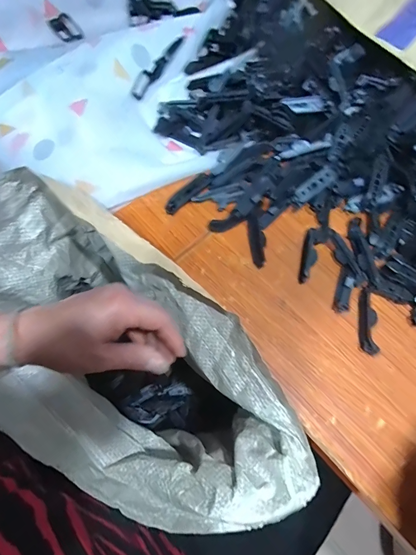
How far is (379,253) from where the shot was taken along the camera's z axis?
42.1cm

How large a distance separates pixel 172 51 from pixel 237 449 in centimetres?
54.6

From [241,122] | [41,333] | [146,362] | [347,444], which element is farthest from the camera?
[241,122]

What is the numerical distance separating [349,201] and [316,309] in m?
0.151

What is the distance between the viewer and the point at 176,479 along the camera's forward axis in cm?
34.6

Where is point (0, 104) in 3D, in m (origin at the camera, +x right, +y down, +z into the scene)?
(-0.288, -0.239, 0.479)

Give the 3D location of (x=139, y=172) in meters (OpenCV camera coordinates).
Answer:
(-0.087, -0.134, 0.442)

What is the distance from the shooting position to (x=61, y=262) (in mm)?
454

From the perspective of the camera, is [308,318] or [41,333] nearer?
[41,333]

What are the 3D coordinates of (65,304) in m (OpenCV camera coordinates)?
(-0.116, 0.022, 0.282)

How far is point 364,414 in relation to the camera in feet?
1.174

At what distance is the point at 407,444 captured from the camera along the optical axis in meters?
0.344

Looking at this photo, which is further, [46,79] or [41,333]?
[46,79]

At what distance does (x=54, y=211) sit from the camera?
1.464 ft

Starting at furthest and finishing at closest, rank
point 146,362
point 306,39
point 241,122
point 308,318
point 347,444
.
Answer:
point 306,39 → point 241,122 → point 308,318 → point 347,444 → point 146,362

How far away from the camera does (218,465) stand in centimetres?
34.1

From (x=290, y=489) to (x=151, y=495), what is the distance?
0.147m

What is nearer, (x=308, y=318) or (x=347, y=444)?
(x=347, y=444)

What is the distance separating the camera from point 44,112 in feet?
1.499

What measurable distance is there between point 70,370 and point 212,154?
12.61 inches

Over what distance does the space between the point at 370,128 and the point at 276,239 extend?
0.231m

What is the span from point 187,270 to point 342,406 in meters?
0.221

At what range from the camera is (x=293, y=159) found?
453 mm
